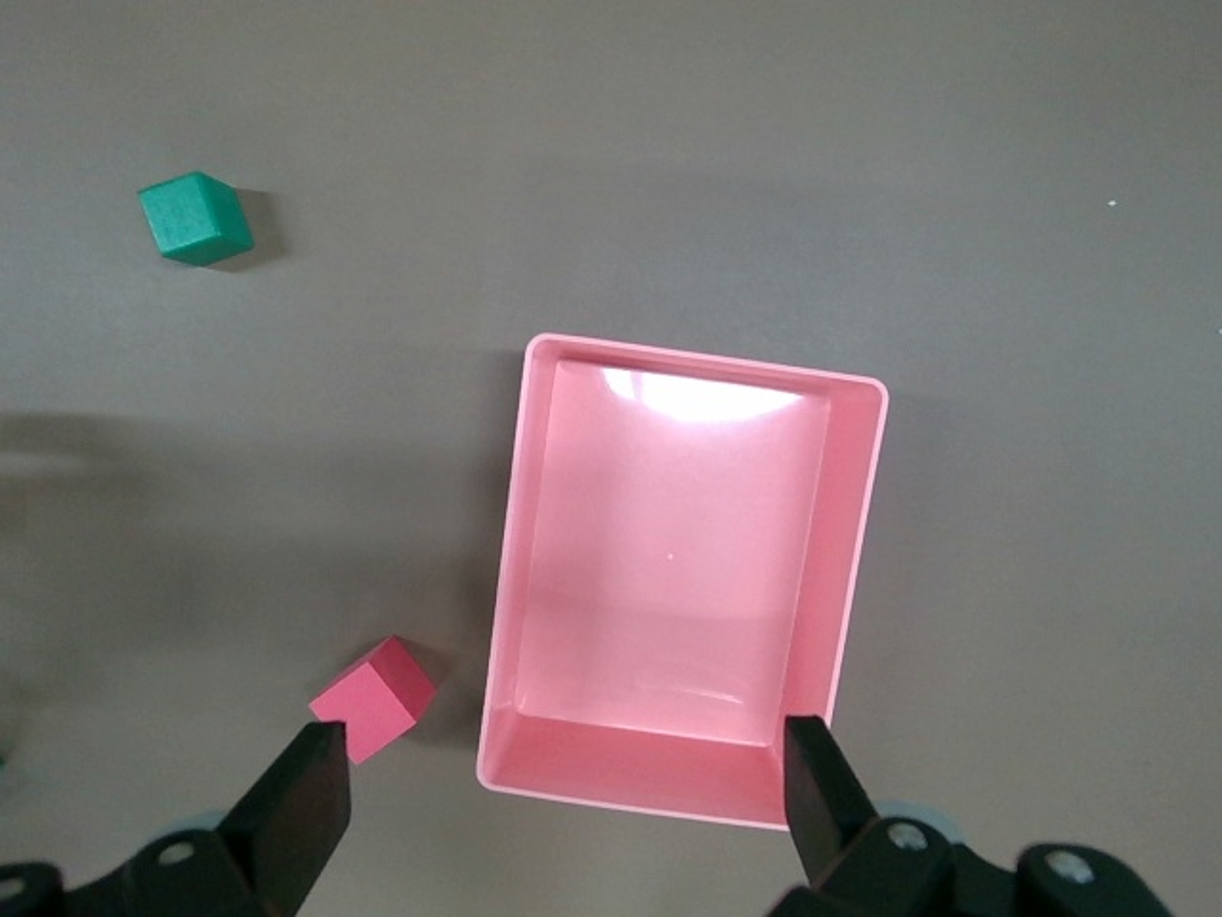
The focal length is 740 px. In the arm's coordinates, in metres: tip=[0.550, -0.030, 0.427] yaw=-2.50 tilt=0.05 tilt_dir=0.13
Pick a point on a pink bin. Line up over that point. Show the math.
Pink bin: pixel (690, 491)
Spot straight below the gripper: (620, 486)
Gap right in the picture ~ 0.055 m
Gap up in the picture ~ -0.005 m
Picture right, in the arm's axes = (cos(yaw), sin(yaw)) = (cos(-2.50), sin(-2.50)) = (-0.801, -0.598)
Picture up, in the arm's axes = (-sin(yaw), cos(yaw)) = (0.598, -0.801)
Move = gap right * picture right + gap up * picture up = 0.055 * (-0.801, -0.598) + (-0.005) * (0.598, -0.801) = (-0.047, -0.029) m
Goal = tip + move = (0.550, -0.030) + (-0.047, -0.029) = (0.503, -0.059) m
Length of the move = sqrt((-0.047)**2 + (-0.029)**2) = 0.055 m
Lined up to begin with (within 0.02 m)? 0.055 >= 0.02, so no
